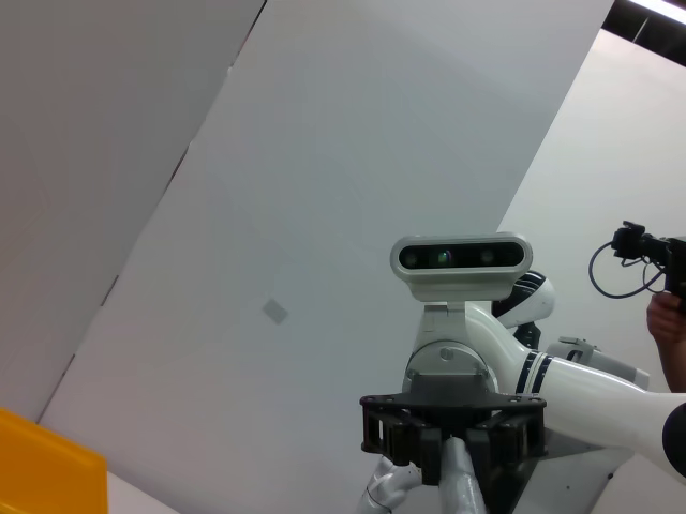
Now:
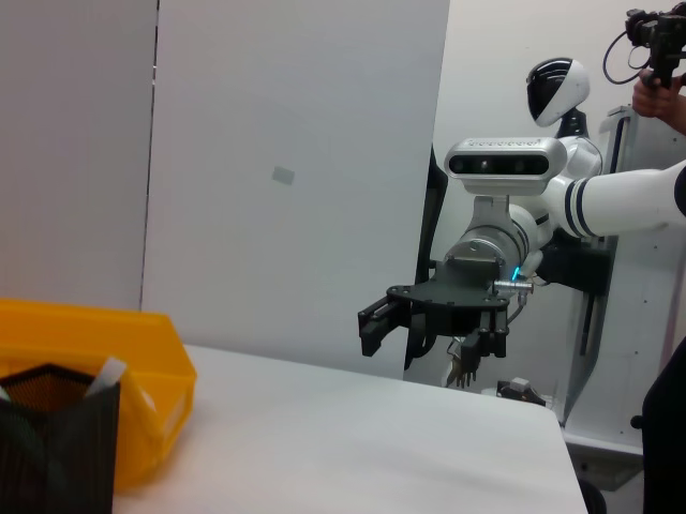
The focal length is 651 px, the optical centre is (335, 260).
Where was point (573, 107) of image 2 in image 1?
[532, 321]
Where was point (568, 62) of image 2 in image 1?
[541, 279]
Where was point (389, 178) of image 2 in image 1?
[384, 358]
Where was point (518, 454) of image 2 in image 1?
out of view
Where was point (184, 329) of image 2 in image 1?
[92, 438]
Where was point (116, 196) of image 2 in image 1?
[87, 269]
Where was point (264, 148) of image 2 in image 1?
[266, 276]
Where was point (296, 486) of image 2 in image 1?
out of view
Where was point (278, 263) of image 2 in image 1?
[229, 403]
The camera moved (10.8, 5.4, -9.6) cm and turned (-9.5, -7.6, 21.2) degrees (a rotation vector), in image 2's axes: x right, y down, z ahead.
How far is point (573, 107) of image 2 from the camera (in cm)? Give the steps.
Match in image 1: (532, 321)
Lens distortion: small
Without the rotation = (532, 321) rotated by (9.5, 7.6, -21.2) degrees = (620, 119)
Shift in x = 620 − 573 = 47 px
Pixels from centre = 620 − 335 = 285 px
Depth = (focal length × move right − pixels from centre × move ahead) ÷ shift = (651 × 10.8 − 285 × (-9.6)) ÷ 47 = (7030.8 − (-2736)) ÷ 47 = 9766.8 ÷ 47 = 207.8 cm
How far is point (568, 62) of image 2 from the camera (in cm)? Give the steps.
Match in image 1: (541, 279)
Lens distortion: small
Without the rotation = (541, 279) rotated by (9.5, 7.6, -21.2) degrees = (616, 72)
Shift in x = 616 − 568 = 48 px
Pixels from centre = 616 − 335 = 281 px
Depth = (focal length × move right − pixels from centre × move ahead) ÷ shift = (651 × 10.8 − 281 × (-9.6)) ÷ 48 = (7030.8 − (-2697.6)) ÷ 48 = 9728.4 ÷ 48 = 202.7 cm
